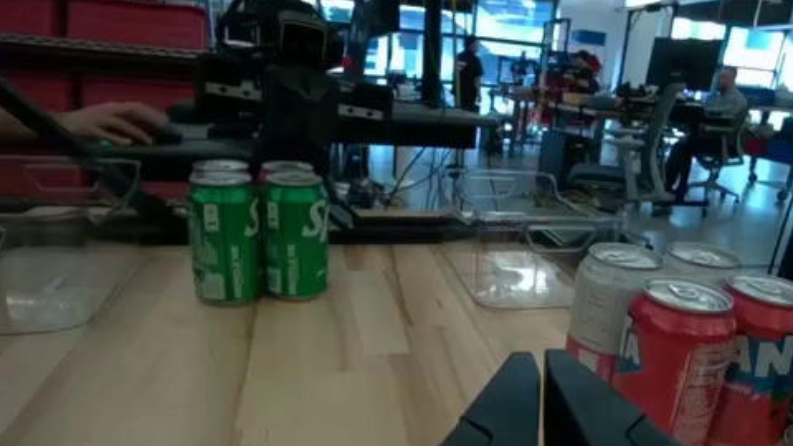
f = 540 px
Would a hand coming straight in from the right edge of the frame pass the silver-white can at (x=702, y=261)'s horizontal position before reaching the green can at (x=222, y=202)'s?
yes

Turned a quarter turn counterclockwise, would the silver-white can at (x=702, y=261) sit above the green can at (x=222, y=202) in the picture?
yes

